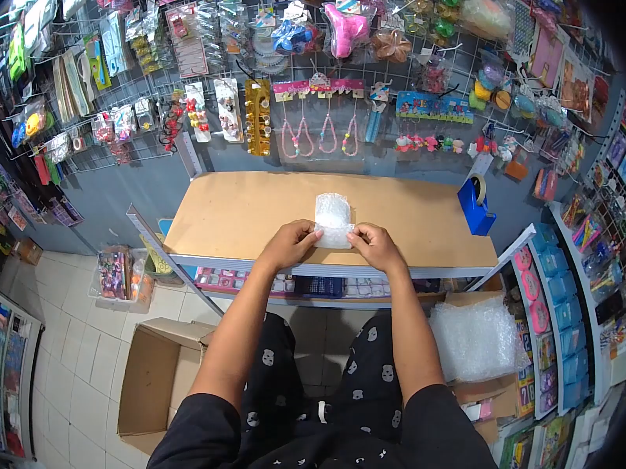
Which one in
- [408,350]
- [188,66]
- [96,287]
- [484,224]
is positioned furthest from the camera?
[96,287]

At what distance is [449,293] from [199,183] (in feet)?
2.715

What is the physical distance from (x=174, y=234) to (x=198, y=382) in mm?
389

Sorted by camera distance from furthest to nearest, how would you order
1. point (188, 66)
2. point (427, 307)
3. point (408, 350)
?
point (427, 307), point (188, 66), point (408, 350)

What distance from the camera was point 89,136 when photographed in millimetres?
508

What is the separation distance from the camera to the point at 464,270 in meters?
0.520

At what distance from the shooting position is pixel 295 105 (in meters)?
0.526

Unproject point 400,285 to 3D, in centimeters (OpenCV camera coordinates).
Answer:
(17.1, 9.8, 44.1)

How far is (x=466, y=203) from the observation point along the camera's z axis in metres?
0.601

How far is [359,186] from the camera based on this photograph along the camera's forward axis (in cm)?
65.4

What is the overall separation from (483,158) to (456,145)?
114 mm

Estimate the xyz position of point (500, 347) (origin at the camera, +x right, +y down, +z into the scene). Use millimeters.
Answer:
(617, 355, 536)

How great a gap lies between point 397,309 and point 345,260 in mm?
159

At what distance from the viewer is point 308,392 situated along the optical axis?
921mm

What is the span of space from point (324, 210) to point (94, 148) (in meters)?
0.915

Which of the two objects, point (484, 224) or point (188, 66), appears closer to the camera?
point (188, 66)

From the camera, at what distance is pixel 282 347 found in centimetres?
58.9

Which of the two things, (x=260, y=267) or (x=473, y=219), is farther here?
(x=473, y=219)

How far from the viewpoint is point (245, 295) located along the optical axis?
415 mm

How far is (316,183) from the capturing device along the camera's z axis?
2.142 ft

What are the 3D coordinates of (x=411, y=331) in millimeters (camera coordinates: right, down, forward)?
(183, 176, 391)

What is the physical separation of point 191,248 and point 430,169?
71.7 cm

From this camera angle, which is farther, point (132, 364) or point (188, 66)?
point (132, 364)
